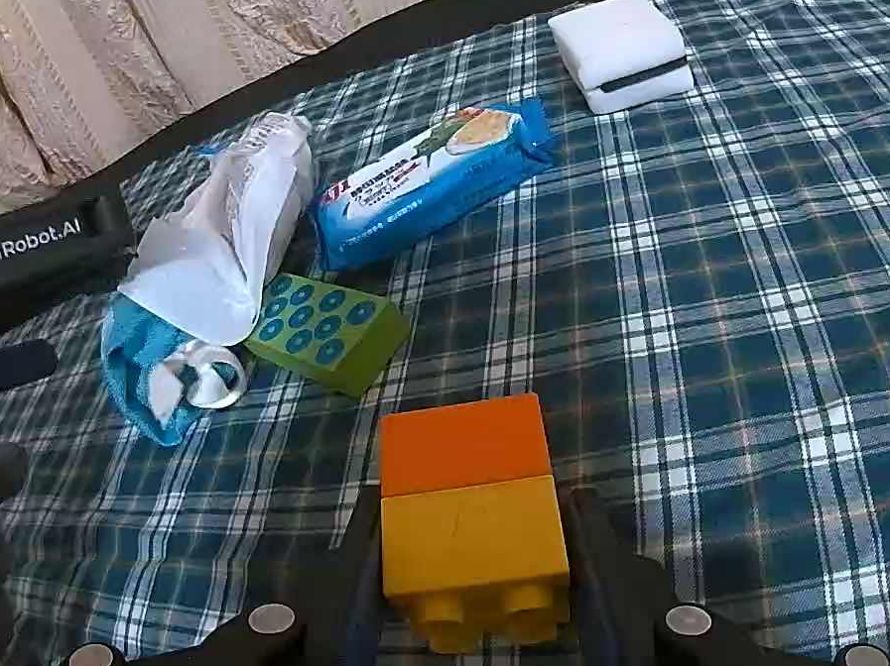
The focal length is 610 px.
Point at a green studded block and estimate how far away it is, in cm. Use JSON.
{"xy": [325, 331], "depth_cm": 18.3}
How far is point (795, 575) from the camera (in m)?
0.10
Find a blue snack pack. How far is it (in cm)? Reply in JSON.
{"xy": [433, 183], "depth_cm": 20.4}
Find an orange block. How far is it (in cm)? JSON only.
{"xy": [467, 516], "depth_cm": 10.4}
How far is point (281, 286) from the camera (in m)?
0.20
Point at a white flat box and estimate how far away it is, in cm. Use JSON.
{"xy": [623, 55], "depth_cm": 21.2}
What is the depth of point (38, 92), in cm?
41.9
